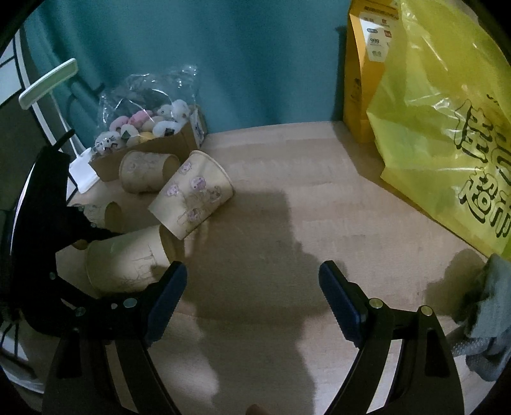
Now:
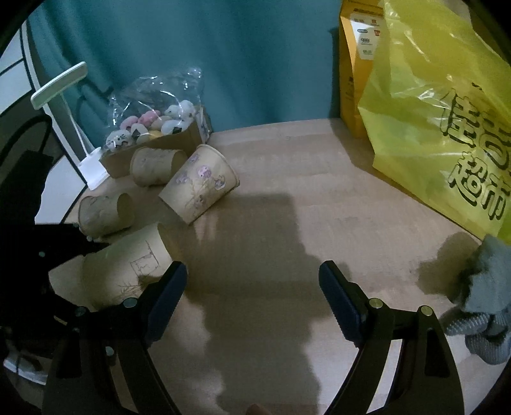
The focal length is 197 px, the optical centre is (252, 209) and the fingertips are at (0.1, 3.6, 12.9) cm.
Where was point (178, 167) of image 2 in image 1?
[170, 174]
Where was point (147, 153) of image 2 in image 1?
[137, 158]
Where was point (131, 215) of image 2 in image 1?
[121, 224]
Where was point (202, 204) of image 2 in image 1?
[196, 218]
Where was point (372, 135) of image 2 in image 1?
[382, 145]
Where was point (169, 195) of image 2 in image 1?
[160, 208]
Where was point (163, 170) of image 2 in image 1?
[154, 177]
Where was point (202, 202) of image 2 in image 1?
[195, 216]
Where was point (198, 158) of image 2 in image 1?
[191, 167]
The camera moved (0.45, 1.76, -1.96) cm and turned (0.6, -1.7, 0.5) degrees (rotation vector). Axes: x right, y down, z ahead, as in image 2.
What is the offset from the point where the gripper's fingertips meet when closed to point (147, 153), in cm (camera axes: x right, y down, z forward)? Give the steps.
Same point in image 1: (137, 158)
Lens distortion: too large to triangulate
Depth by eye: about 28.3 cm
Right of the camera: about -17.3 cm
Down from the camera: about -9.3 cm
From the fingertips = (right, down, depth) - fingertips = (-17.3, -9.3, 28.3) - (0.1, 3.6, 12.9) = (-17.4, -12.9, 15.4) cm
If I closed now, would that point be between the fingertips? no
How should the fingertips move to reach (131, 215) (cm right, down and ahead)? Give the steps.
Same point in image 1: (121, 224)
Lens distortion: too large to triangulate
Depth by eye: about 26.7 cm
Right of the camera: about -18.9 cm
Down from the camera: about 0.9 cm
From the fingertips = (right, down, depth) - fingertips = (-18.9, 0.9, 26.7) - (0.1, 3.6, 12.9) = (-19.0, -2.7, 13.8) cm
If I closed now, would that point be between the fingertips? no
